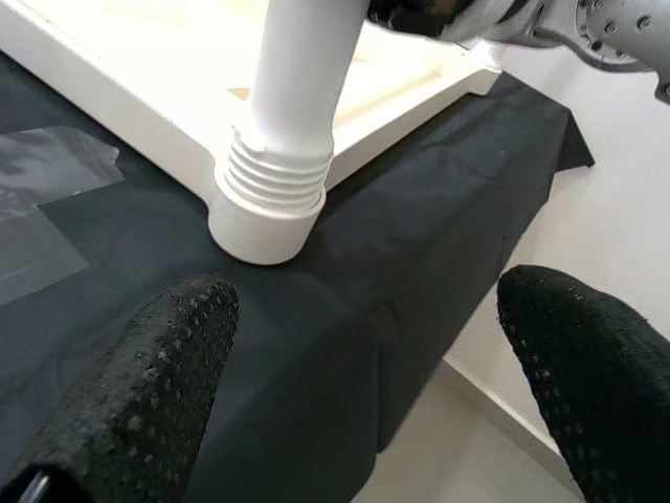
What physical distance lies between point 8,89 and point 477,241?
12.23 inches

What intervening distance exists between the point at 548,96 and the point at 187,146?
620mm

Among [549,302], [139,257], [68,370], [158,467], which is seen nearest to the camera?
[158,467]

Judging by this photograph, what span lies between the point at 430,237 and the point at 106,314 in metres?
0.188

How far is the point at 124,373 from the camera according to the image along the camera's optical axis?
0.199ft

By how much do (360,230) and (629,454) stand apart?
0.640ft

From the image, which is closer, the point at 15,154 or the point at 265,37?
the point at 265,37

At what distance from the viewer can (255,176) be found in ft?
0.613

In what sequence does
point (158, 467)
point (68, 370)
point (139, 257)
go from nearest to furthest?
point (158, 467)
point (68, 370)
point (139, 257)

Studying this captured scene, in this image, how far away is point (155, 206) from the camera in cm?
20.6

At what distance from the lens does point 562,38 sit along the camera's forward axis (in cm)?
21.7

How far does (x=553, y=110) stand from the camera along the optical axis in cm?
59.1

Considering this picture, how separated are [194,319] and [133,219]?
142 mm

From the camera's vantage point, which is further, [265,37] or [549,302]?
[265,37]

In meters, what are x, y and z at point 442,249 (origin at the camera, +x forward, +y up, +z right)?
(0.278, 0.000, 0.068)

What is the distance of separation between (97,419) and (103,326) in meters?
0.119

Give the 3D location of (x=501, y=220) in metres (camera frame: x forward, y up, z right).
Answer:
(0.371, 0.026, 0.143)

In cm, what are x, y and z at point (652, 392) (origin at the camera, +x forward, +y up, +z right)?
(6.0, -2.0, 4.4)

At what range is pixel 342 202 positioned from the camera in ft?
0.875

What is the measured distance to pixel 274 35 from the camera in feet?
0.516

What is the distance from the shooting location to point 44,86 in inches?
9.41

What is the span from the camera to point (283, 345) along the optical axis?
0.180m

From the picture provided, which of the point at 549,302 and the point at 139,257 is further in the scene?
the point at 139,257
